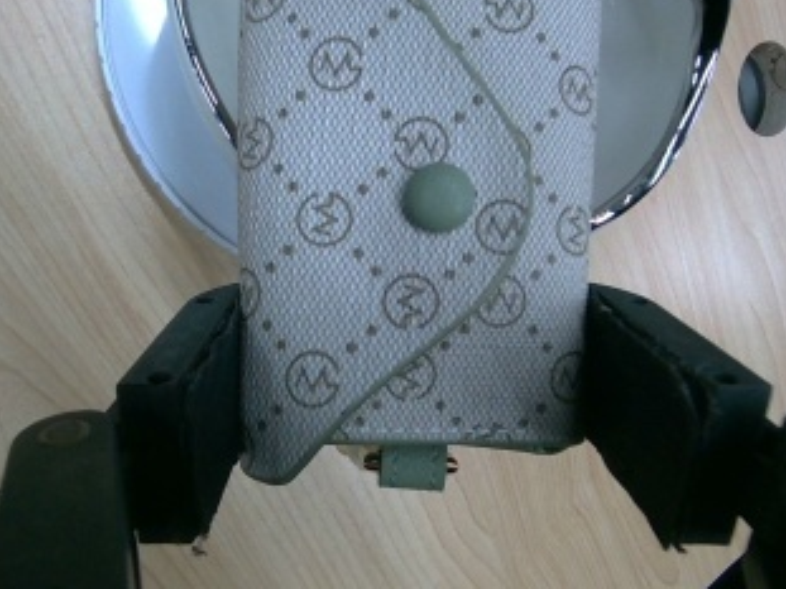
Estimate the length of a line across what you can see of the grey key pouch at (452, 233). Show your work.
Real size ≈ 5.4 cm
Edges: (240, 226), (586, 238)
Apparent size = √((586 − 240)² + (238 − 226)²) = 346 px
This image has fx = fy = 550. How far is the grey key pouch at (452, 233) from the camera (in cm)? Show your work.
Distance from the camera = focal length × real size ÷ apparent size = 550 × 5.4 ÷ 346 = 8.6 cm
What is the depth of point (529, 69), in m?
0.083
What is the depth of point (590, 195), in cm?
8.6
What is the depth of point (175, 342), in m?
0.076
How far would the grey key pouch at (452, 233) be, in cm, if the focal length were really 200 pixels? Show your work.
Distance from the camera = focal length × real size ÷ apparent size = 200 × 5.4 ÷ 346 = 3.1 cm
